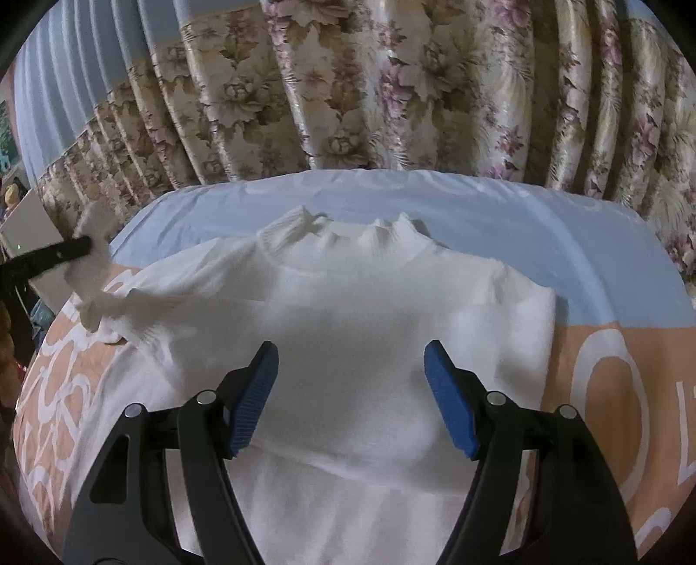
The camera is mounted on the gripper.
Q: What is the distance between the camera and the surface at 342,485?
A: 12.4 cm
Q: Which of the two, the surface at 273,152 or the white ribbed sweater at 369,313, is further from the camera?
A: the surface at 273,152
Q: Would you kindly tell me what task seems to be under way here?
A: Arranging or folding clothing
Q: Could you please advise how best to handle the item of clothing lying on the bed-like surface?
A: Grip it gently by the edges, without stretching it
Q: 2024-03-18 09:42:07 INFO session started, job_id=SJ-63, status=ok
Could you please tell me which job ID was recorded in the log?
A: SJ-63
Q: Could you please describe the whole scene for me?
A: A white long-sleeved garment is spread out on a surface covered with blue and orange-brown fabric that has pale lettering on it. Patterned floral drapes hang behind it, and a gripper with blue-padded black fingers reaches in from the bottom of the view. At the left, another dark gripper is near the end of a sleeve.
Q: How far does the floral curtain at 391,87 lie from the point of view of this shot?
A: 38.2 cm
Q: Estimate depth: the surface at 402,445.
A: 13.3 cm
